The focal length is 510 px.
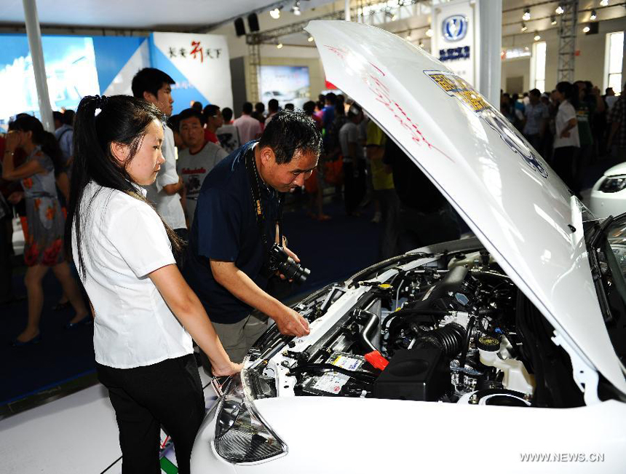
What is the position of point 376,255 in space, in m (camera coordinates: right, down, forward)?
(0.78, 0.22, 6.27)

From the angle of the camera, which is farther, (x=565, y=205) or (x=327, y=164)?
(x=327, y=164)

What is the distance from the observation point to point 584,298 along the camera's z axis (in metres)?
1.51

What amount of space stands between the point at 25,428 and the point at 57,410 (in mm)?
212

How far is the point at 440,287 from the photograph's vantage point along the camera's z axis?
235 cm

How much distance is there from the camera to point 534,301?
139 centimetres

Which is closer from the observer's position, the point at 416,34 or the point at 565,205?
the point at 565,205

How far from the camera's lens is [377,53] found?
178 centimetres

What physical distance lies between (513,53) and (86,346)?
23.2 metres

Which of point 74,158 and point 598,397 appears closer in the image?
point 598,397

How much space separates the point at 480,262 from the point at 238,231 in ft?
4.48

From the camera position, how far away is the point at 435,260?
2949 millimetres

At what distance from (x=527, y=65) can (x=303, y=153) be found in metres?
23.5

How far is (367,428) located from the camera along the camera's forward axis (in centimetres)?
147

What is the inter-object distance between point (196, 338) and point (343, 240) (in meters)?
5.42

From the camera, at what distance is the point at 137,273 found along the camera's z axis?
5.17 ft

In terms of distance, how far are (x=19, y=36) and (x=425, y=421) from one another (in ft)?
47.4

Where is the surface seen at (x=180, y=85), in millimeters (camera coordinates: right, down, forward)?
(-3963, -4542, 15273)

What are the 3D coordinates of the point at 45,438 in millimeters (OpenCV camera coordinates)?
(-1579, 1190, 3006)

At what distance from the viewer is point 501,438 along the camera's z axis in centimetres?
137

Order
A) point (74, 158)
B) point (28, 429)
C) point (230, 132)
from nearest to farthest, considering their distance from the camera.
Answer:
1. point (74, 158)
2. point (28, 429)
3. point (230, 132)

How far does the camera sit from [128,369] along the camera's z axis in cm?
171

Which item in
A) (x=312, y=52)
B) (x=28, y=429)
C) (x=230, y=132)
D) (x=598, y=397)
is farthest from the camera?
(x=312, y=52)
